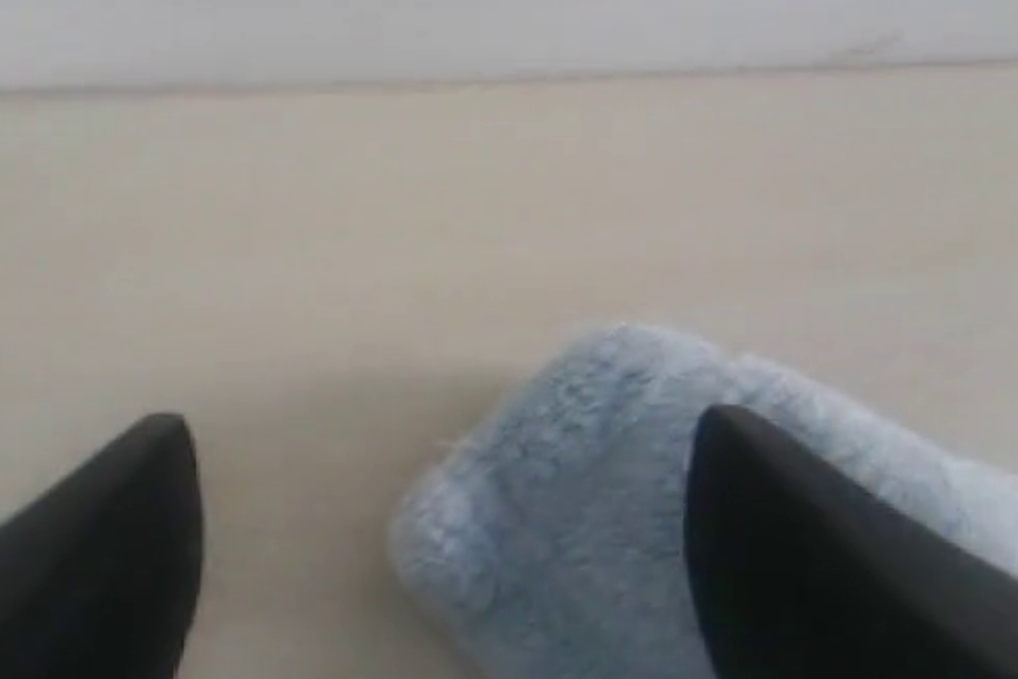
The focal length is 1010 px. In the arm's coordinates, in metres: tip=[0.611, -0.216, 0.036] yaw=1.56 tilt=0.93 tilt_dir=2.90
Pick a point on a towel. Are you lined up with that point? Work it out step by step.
Towel: at (537, 541)
Where the gripper would land if lowered vertically: (353, 622)
Offset right in the image ≈ 0.022 m
Offset up in the image ≈ 0.008 m
Image right, in the arm's axes = (cos(yaw), sin(yaw)) = (cos(1.56), sin(1.56)) = (0.011, 1.000)
Image up, in the arm's axes = (-sin(yaw), cos(yaw)) = (-1.000, 0.011)
Move = offset right * image right + offset up * image up = 0.022 * (0.011, 1.000) + 0.008 * (-1.000, 0.011) = (-0.008, 0.022) m
Goal = tip + move = (0.611, -0.216) + (-0.008, 0.022) = (0.603, -0.194) m
Length of the move = sqrt((-0.008)^2 + 0.022^2) = 0.023 m
Lined up (within 0.02 m)? 0.023 >= 0.02, so no
